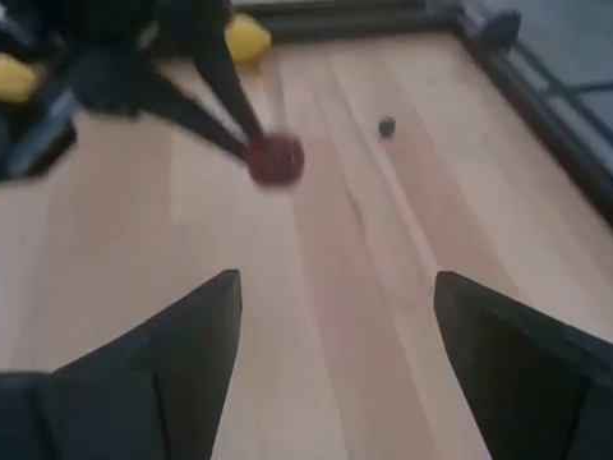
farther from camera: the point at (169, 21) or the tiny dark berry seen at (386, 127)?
The tiny dark berry seen at (386, 127)
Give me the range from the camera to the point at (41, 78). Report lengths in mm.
181mm
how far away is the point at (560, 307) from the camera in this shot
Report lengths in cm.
27.8cm
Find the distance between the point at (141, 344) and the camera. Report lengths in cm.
6.7cm
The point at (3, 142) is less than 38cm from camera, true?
Yes
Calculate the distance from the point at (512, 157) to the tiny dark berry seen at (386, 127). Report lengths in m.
0.113m
